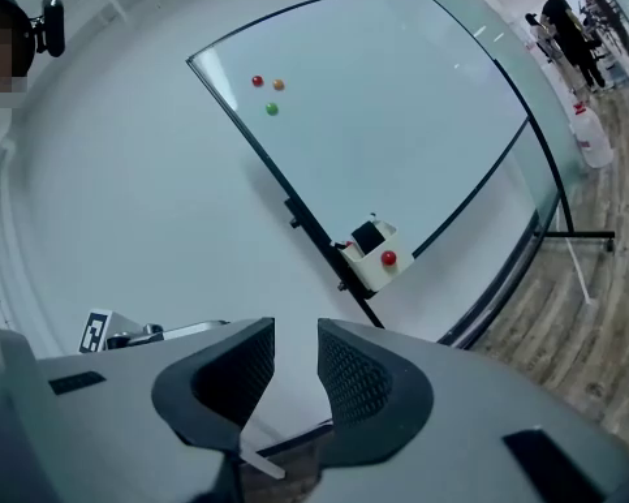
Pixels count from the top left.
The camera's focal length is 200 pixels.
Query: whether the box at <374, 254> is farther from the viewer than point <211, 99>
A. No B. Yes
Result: A. No
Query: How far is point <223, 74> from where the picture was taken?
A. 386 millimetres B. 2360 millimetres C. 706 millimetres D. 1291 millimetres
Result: A. 386 millimetres
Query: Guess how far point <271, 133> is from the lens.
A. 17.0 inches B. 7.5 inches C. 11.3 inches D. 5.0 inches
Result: A. 17.0 inches
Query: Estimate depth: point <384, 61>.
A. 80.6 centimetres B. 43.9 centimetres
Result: B. 43.9 centimetres
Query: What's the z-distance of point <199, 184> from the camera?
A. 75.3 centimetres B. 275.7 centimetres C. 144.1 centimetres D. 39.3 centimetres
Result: A. 75.3 centimetres
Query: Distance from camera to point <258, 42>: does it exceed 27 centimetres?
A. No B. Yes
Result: B. Yes
